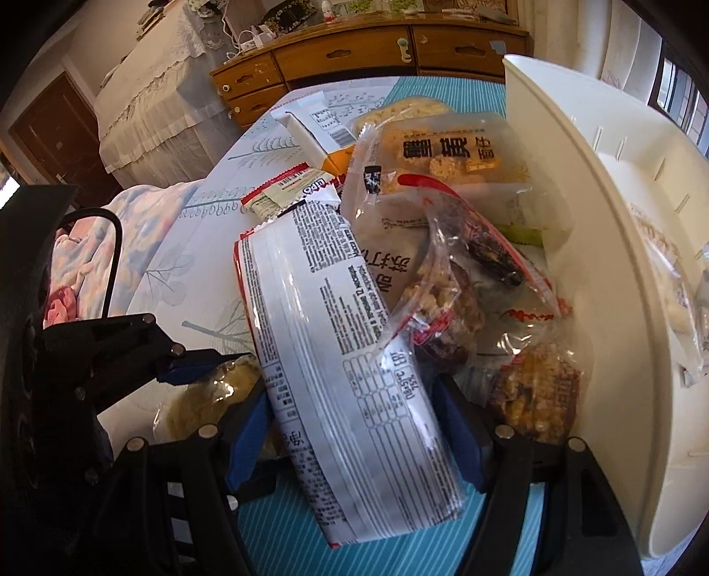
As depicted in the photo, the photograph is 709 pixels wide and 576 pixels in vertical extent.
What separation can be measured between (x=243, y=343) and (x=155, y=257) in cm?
19.0

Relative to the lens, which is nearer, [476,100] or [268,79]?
[476,100]

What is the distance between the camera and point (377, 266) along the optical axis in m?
0.153

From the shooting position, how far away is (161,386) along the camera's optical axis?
17.0 cm

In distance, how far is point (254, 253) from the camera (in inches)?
4.54

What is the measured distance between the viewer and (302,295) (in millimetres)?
104

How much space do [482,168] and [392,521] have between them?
0.169 m

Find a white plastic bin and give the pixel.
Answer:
(589, 248)

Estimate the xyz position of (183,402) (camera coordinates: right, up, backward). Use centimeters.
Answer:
(-8.9, -5.0, -11.3)

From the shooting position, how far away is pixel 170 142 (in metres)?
0.994

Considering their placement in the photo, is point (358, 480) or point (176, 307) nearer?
point (358, 480)

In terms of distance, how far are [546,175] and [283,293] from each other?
0.505 ft

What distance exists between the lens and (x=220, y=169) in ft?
0.945

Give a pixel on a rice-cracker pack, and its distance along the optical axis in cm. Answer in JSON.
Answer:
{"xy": [448, 155], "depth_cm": 12.9}

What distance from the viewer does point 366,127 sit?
0.178 meters

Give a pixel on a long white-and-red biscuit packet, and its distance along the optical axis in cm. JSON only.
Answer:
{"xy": [337, 354], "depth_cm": 9.5}

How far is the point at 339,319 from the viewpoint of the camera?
99mm

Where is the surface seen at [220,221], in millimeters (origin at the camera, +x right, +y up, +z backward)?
(-132, 82, -232)

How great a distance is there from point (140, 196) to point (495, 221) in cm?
101.3

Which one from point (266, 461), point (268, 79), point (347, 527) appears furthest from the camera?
point (268, 79)
